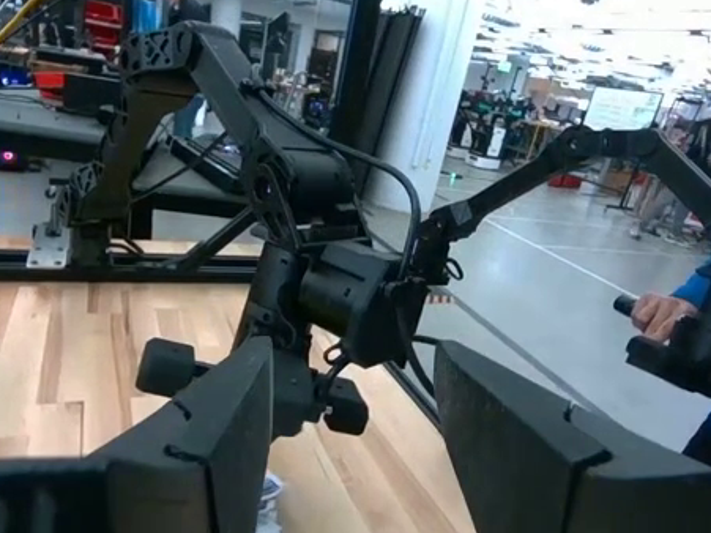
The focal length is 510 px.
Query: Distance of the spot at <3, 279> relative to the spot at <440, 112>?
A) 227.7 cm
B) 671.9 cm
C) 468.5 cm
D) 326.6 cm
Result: D)
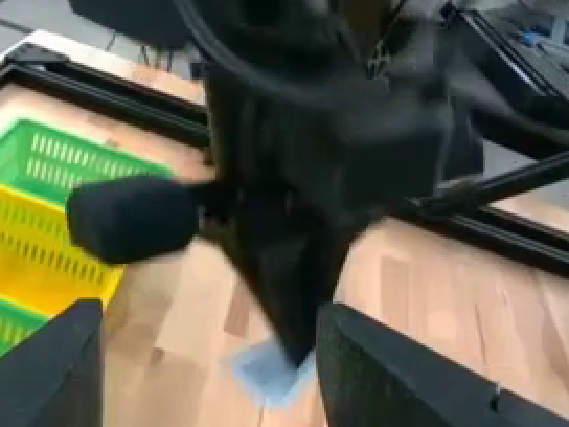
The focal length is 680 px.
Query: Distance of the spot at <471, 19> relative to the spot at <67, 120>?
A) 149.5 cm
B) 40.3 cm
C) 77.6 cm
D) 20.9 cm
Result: C)
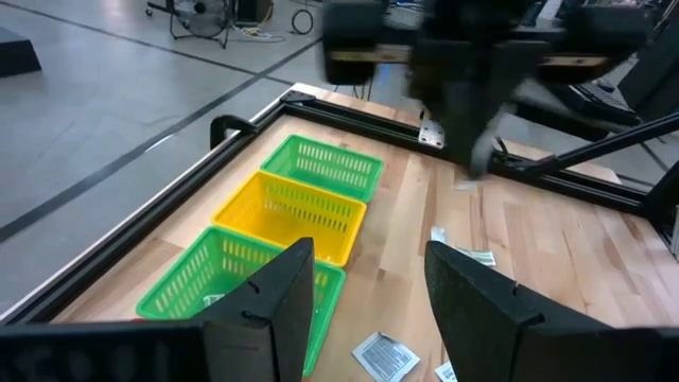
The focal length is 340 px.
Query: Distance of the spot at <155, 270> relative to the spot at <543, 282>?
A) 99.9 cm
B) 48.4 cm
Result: B)
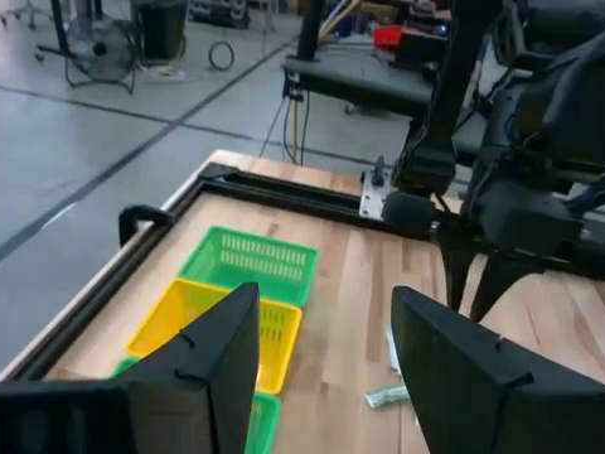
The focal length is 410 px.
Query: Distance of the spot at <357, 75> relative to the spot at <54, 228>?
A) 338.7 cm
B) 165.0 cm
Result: B)
